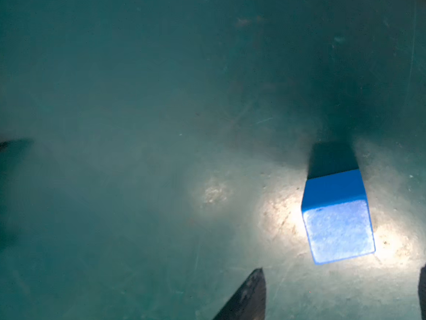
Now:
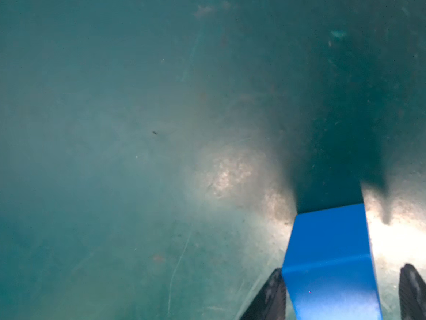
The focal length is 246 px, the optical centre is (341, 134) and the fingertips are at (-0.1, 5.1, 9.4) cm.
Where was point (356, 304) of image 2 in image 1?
[356, 235]
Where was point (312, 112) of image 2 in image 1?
[319, 97]
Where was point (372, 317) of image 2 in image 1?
[368, 246]
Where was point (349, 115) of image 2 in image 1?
[347, 99]
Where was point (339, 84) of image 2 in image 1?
[339, 75]
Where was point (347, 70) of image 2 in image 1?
[346, 65]
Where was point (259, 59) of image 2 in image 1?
[281, 57]
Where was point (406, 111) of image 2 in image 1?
[389, 96]
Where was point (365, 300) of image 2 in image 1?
[363, 232]
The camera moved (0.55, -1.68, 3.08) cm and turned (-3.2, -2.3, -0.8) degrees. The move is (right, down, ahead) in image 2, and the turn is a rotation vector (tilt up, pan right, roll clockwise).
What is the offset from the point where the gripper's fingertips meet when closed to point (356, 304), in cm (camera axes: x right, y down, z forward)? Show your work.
Match in image 1: (356, 235)
Lens distortion: small
Corrected for the turn = (356, 235) rotated by (3.2, 2.3, 0.8) degrees = (364, 220)
Disparity in y = 220 - 304 = -84 px
Pixels from centre = 220 - 134 = 86 px
Depth = (focal length · move down - pixels from centre · move ahead) / disparity = (246 · (-1.68) - 86 · 3.08) / (-84) = (-413.28 - 264.88) / (-84) = -678.16 / (-84) = 8.1 cm
Right of the camera ≈ 0.5 cm
Down from the camera ≈ 5.2 cm
From the fingertips = (right, down, depth) - fingertips = (0.5, 5.2, 8.1) - (-0.1, 5.1, 9.4) = (0.6, 0.1, -1.3) cm
Between the fingers? yes
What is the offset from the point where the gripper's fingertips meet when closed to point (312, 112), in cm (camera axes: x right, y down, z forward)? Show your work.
Match in image 1: (319, 97)
Lens distortion: small
Corrected for the turn = (319, 97) rotated by (3.2, 2.3, 0.8) degrees = (329, 83)
Disparity in y = 83 - 112 = -29 px
Pixels from centre = 83 - 134 = -51 px
Depth = (focal length · move down - pixels from centre · move ahead) / disparity = (246 · (-1.68) - (-51) · 3.08) / (-29) = (-413.28 - (-157.08)) / (-29) = -256.2 / (-29) = 8.8 cm
Right of the camera = (x - centre x) · depth / focal length = (312 - 341) · 8.8 / 246 = -1.0 cm
Down from the camera = (y - centre y) · depth / focal length = (112 - 134) · 8.8 / 246 = -0.8 cm
From the fingertips = (right, down, depth) - fingertips = (-1.0, -0.8, 8.8) - (-0.1, 5.1, 9.4) = (-0.9, -5.9, -0.6) cm
Between the fingers? no
